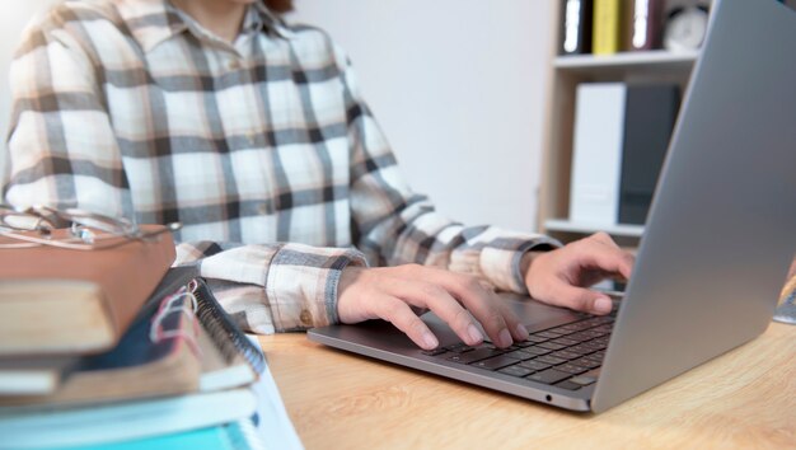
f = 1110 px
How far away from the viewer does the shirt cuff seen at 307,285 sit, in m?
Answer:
1.157
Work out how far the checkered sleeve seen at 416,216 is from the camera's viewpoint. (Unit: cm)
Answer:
166.6
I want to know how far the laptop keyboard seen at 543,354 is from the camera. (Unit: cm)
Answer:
102.9
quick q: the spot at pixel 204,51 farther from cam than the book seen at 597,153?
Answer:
No
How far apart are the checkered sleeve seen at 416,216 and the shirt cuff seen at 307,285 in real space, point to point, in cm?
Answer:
52.8
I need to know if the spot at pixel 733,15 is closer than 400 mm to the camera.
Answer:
No
